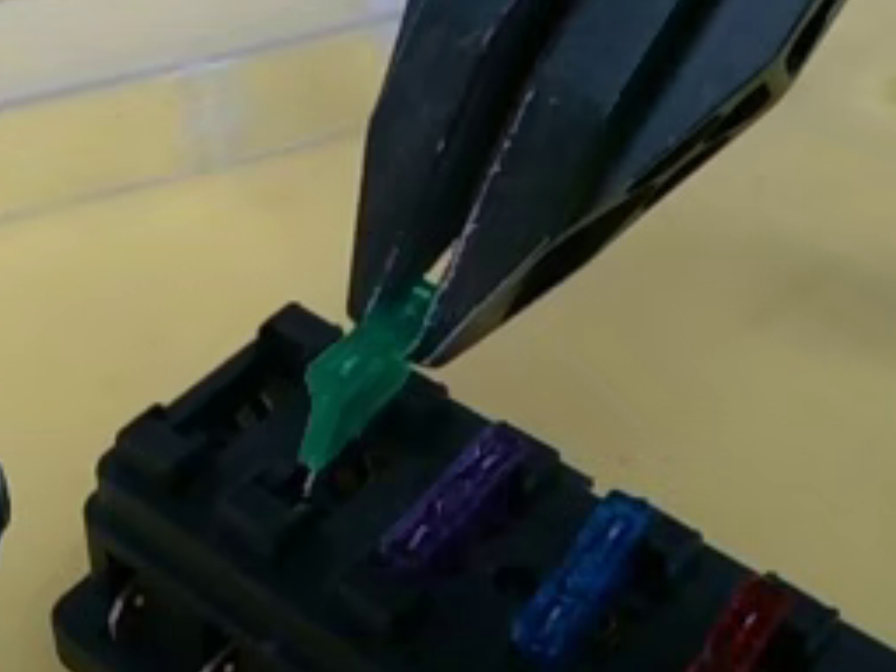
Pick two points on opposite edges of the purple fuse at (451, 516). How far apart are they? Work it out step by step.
Actual span ≈ 1.9 cm
Edge pixels: (402, 570), (523, 439)
Span in pixels = √((523 - 402)² + (570 - 439)²) = 178 px
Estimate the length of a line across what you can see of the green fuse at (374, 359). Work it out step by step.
Actual span ≈ 1.8 cm
Edge pixels: (305, 429), (431, 303)
Span in pixels = √((431 - 305)² + (429 - 303)²) = 178 px
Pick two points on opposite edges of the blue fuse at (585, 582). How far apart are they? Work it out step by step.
Actual span ≈ 1.9 cm
Edge pixels: (533, 656), (642, 502)
Span in pixels = √((642 - 533)² + (656 - 502)²) = 189 px
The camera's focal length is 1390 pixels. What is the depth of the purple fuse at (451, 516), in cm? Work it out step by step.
Distance = focal length × actual span / span in pixels = 1390 × 1.9 / 178 = 14.8 cm
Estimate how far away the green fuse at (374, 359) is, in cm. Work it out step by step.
Distance = focal length × actual span / span in pixels = 1390 × 1.8 / 178 = 14.1 cm
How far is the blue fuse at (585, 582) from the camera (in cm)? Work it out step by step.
Distance = focal length × actual span / span in pixels = 1390 × 1.9 / 189 = 14.0 cm
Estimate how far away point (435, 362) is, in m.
0.13
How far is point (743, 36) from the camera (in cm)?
11.3
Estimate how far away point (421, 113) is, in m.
0.12
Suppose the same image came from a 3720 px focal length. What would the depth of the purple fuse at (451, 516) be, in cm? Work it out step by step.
Distance = focal length × actual span / span in pixels = 3720 × 1.9 / 178 = 39.7 cm
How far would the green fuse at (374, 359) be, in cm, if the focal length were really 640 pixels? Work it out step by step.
Distance = focal length × actual span / span in pixels = 640 × 1.8 / 178 = 6.5 cm
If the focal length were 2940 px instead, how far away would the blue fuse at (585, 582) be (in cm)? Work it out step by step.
Distance = focal length × actual span / span in pixels = 2940 × 1.9 / 189 = 29.6 cm
